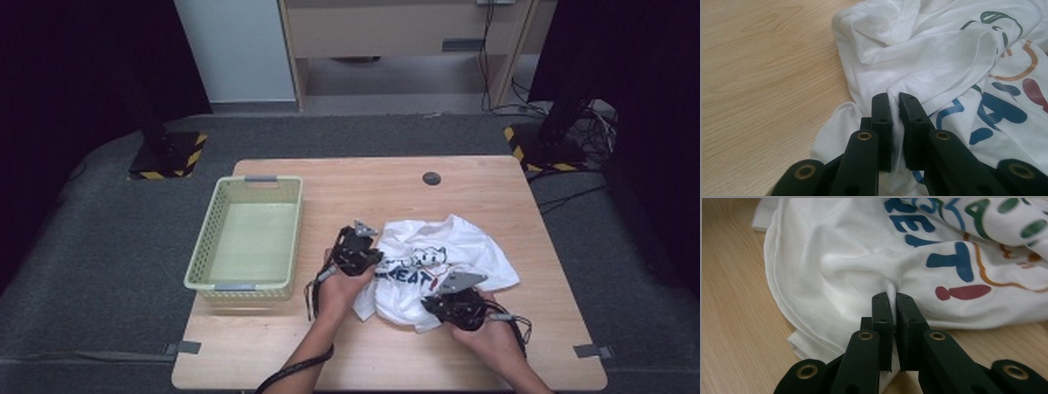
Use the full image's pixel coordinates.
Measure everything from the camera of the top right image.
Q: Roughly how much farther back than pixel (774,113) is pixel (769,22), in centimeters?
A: 3.8
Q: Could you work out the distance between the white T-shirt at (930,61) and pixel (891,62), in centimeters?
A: 3.4
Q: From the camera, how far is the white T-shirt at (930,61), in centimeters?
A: 14.7
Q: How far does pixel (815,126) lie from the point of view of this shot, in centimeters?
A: 12.8
